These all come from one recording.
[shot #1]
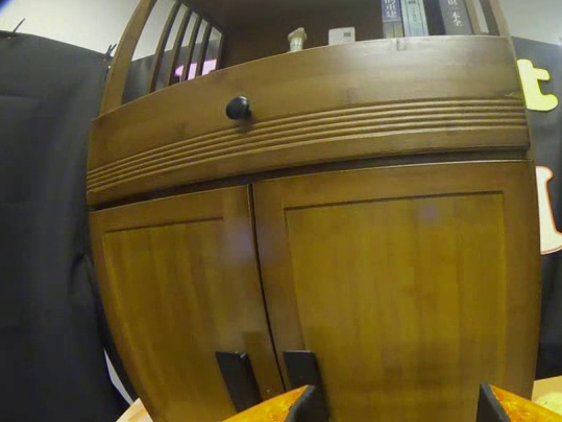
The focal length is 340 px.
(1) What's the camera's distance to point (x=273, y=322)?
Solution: ~33.6 centimeters
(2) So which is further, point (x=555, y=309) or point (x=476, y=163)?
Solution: Point (x=555, y=309)
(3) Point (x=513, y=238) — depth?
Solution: ~24.2 centimeters
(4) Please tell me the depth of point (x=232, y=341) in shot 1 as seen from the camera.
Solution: ~35.5 centimeters
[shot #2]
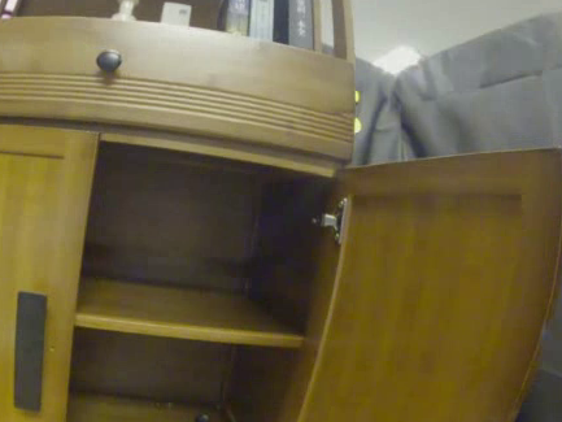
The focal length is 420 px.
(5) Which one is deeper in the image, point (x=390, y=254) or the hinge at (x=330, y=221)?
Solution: The hinge at (x=330, y=221)
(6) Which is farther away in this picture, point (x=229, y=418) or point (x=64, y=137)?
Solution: Point (x=229, y=418)
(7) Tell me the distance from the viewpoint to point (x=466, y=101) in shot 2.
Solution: ~122.0 centimeters
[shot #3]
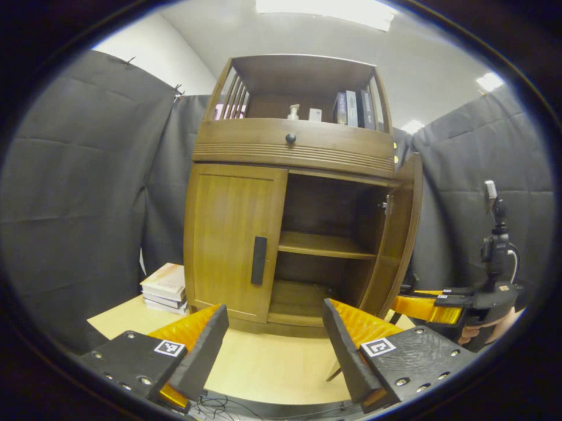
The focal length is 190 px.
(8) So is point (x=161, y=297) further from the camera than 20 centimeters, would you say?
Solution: Yes
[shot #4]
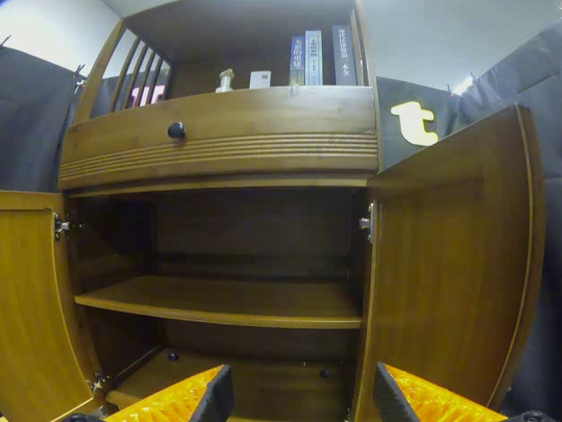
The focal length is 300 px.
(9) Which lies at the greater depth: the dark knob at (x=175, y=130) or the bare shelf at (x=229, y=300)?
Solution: The bare shelf
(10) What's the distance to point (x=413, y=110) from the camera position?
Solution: ~112.2 centimeters
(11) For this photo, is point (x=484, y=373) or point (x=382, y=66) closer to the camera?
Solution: Point (x=484, y=373)
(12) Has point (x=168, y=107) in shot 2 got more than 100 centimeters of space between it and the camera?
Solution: No
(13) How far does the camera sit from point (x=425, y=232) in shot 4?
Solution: ~20.2 centimeters
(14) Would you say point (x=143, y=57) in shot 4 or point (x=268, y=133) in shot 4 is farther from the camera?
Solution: Point (x=143, y=57) in shot 4
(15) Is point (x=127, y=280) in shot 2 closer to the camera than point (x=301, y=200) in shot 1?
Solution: No
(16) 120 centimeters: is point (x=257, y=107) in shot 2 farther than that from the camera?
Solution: No
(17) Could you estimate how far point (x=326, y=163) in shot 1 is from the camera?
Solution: ~32.0 centimeters
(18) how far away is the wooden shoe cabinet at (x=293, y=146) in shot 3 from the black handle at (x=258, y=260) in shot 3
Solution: ~36.6 centimeters
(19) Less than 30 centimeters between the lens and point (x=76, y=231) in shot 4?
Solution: No
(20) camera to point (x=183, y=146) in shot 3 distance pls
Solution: ~110.6 centimeters
